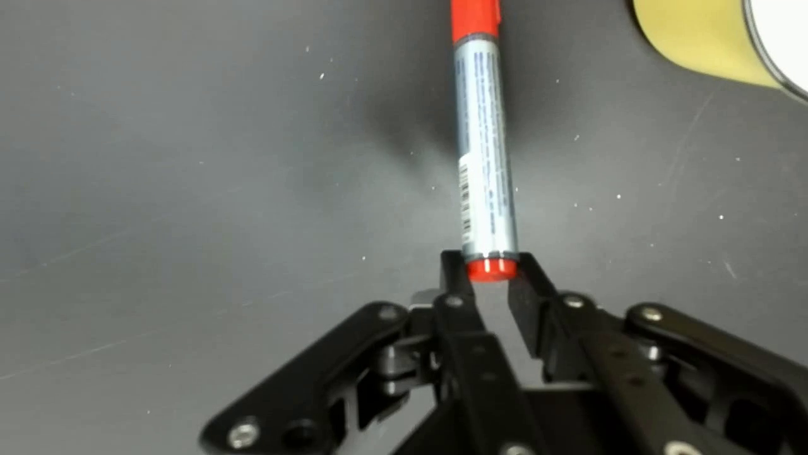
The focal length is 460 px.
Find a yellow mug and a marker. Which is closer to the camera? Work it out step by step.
Yellow mug: pixel (736, 40), depth: about 14.1 cm
Marker: pixel (487, 188), depth: about 16.5 cm
Compare the depths: 14.1 < 16.5
Closer to the camera: yellow mug
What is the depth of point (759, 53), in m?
0.132
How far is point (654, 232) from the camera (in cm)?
25.3
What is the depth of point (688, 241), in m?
0.255
